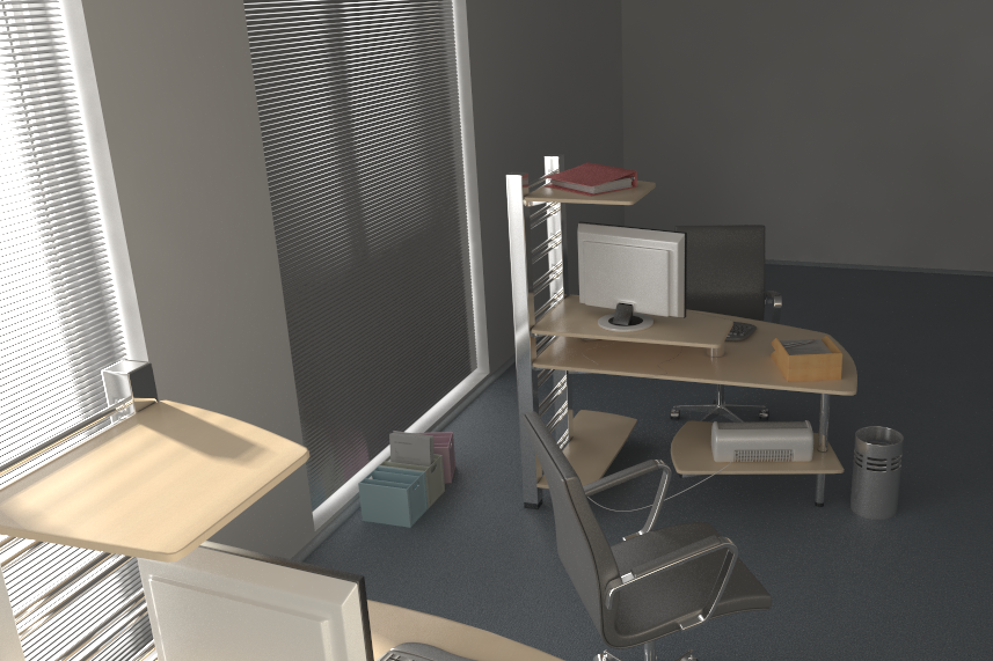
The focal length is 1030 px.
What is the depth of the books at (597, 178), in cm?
444.5
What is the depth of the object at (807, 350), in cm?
437.7
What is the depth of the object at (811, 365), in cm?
439.6
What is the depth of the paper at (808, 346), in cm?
438.3
